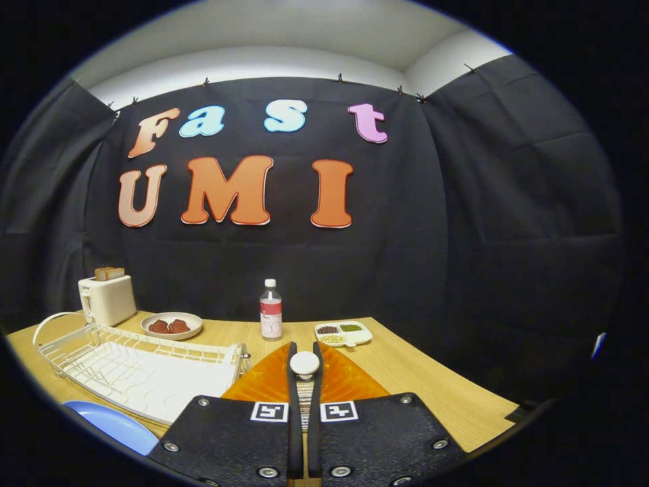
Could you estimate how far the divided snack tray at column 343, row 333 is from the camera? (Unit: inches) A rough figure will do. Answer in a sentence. Seen from the camera, the divided snack tray at column 343, row 333 lies at a depth of 22 inches.
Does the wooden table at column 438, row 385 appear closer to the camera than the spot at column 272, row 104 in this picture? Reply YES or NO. YES
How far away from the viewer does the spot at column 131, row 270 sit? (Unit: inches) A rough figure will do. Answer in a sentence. The distance between the lens and the spot at column 131, row 270 is 26 inches.
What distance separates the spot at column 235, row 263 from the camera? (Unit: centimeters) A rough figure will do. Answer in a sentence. From the lens, the spot at column 235, row 263 is about 73 centimeters away.
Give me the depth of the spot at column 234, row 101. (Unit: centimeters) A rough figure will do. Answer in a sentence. The distance between the lens and the spot at column 234, row 101 is 76 centimeters.
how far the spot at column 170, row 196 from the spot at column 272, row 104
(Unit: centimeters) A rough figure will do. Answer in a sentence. Measured point to point, the spot at column 170, row 196 and the spot at column 272, row 104 are 63 centimeters apart.
